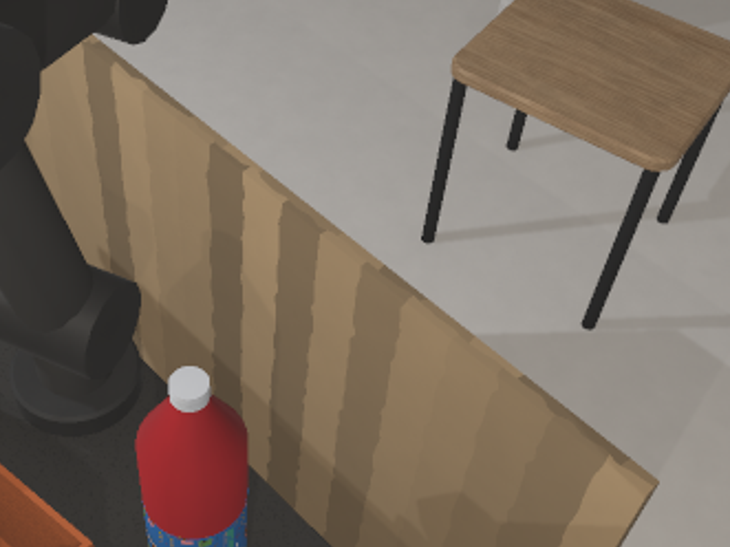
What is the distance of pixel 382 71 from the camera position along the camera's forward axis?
260.3cm

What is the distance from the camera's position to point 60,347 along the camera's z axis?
3.152 feet

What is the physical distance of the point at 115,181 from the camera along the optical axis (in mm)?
1374

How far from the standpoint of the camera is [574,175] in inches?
94.89

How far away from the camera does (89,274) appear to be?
0.955 meters

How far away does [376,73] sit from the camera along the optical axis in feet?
8.512
